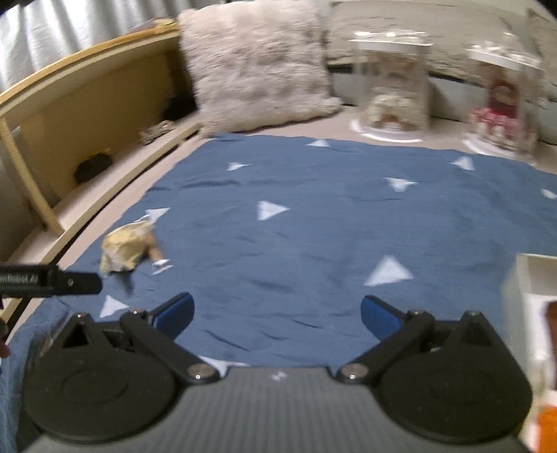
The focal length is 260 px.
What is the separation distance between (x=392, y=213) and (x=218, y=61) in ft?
1.646

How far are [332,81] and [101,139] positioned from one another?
2.284ft

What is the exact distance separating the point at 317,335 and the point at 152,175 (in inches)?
18.14

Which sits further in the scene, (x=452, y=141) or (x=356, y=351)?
(x=452, y=141)

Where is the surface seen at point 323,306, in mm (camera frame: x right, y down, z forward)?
(41, 64, 230)

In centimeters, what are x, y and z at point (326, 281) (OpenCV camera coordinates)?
(4.6, 4.4, 25.0)

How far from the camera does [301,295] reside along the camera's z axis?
0.243 m

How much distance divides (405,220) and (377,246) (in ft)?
0.187

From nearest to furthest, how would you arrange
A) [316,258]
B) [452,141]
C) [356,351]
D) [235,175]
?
1. [356,351]
2. [316,258]
3. [235,175]
4. [452,141]

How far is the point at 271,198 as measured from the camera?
0.355 m

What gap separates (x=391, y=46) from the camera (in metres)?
0.365

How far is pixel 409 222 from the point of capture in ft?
0.921

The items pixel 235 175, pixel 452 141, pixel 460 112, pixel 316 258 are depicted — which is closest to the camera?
pixel 316 258

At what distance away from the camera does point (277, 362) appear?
196 millimetres

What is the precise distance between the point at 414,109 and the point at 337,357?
1.669 ft

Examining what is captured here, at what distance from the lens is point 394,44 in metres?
0.359

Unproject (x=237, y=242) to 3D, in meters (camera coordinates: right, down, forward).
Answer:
(-0.050, 0.006, 0.303)

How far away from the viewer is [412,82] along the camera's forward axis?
417 millimetres

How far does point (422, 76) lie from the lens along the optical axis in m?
0.401

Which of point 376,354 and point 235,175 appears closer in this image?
point 376,354

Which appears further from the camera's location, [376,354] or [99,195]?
[99,195]

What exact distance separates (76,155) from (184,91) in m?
0.497

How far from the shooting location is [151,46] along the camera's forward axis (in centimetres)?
46.6
